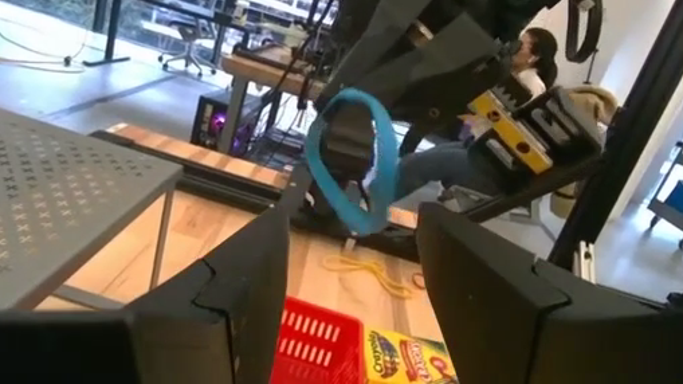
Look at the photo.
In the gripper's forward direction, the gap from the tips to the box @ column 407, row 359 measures 9.1 in.
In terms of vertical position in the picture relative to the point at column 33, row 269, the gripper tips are further up.
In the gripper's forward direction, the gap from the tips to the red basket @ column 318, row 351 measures 8.2 in.
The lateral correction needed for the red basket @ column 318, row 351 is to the left.
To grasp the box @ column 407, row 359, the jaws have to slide right.
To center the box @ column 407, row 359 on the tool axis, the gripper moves 3.0 in right and 11.3 in down.
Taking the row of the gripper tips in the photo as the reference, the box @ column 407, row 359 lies below it.
